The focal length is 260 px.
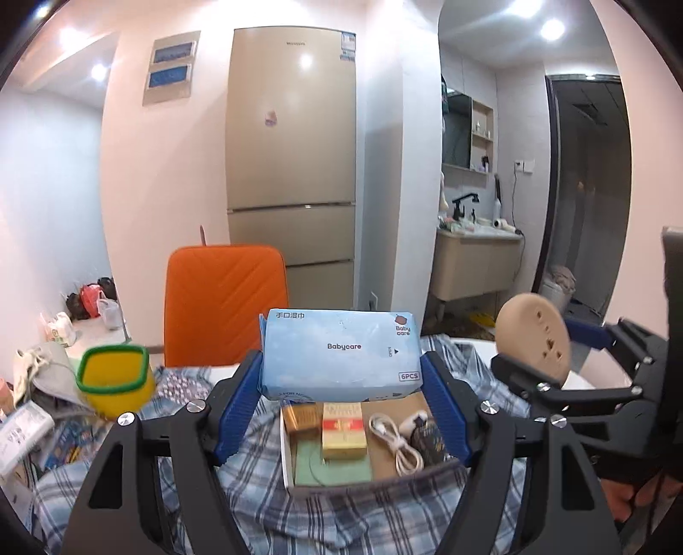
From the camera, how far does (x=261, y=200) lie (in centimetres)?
91.8

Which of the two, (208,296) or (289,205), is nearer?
(208,296)

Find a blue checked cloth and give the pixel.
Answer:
(298, 512)

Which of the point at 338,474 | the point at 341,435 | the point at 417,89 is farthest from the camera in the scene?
the point at 417,89

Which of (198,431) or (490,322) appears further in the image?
(490,322)

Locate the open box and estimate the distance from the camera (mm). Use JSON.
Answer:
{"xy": [385, 462], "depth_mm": 281}

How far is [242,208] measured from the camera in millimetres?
907

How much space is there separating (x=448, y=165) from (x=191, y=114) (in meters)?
1.638

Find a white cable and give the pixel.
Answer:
(394, 444)

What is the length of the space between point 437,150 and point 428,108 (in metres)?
0.225

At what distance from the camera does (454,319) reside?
2043 millimetres

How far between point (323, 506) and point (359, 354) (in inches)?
9.87

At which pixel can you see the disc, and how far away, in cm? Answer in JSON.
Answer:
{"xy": [533, 337], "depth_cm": 14.2}

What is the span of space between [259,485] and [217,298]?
1.571 feet

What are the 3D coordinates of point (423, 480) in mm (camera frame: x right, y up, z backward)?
(101, -237, -241)

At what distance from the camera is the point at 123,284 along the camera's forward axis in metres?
1.258

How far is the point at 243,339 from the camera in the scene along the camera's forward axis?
2.087ft

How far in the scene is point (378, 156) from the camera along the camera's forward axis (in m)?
1.301

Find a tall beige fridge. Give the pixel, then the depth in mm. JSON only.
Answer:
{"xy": [295, 149], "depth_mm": 882}

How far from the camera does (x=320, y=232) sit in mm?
1037

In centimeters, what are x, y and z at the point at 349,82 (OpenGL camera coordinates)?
(3.6, 82.0, -82.8)

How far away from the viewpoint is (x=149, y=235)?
1.225 metres
